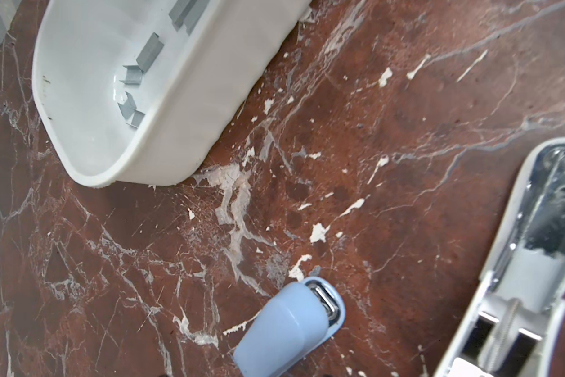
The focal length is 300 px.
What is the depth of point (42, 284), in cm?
32.4
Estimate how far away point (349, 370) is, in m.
0.15
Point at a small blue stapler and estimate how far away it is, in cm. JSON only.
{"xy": [287, 332], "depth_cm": 13.0}
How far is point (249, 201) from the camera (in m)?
0.19
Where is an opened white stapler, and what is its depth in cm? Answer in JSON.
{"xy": [525, 304], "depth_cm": 10.6}
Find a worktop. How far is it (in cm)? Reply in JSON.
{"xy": [398, 88], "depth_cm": 15.0}
